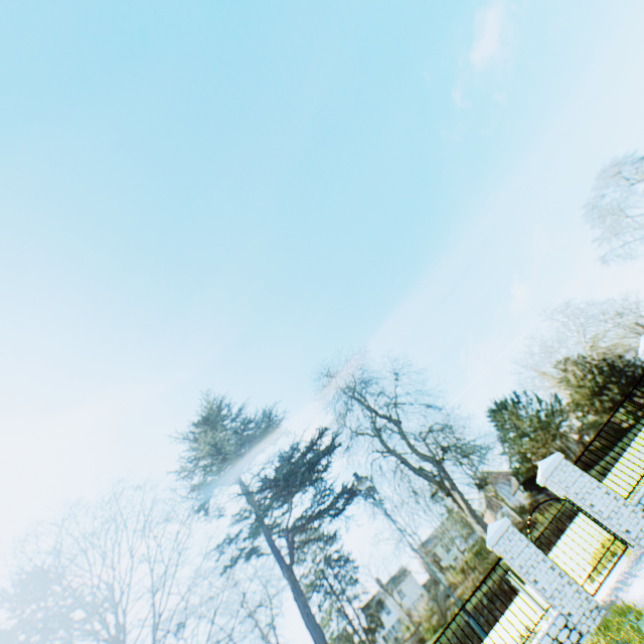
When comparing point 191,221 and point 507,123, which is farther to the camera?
point 191,221

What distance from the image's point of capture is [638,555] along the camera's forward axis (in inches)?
297

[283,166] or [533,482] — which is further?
[283,166]

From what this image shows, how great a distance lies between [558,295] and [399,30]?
175ft

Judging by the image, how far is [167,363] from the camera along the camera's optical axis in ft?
213

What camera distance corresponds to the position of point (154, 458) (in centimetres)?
5988

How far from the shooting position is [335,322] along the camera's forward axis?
70.6 metres

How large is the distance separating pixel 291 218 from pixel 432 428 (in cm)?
5151

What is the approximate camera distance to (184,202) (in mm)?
64875

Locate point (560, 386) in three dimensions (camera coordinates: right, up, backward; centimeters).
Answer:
(4108, -1116, -5534)

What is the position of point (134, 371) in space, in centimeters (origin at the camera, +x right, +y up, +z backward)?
(-3644, -967, -6253)

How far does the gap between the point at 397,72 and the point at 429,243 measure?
101 ft

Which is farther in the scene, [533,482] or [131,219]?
[131,219]

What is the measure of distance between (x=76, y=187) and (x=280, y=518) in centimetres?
7047

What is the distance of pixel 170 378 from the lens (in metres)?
64.7

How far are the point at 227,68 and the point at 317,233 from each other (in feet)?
109

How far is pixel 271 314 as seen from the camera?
7088 cm

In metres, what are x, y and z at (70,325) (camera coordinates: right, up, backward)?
(-45.81, -0.64, -58.75)

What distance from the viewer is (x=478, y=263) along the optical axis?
207ft

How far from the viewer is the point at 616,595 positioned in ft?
23.2

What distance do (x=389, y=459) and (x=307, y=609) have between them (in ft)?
89.8
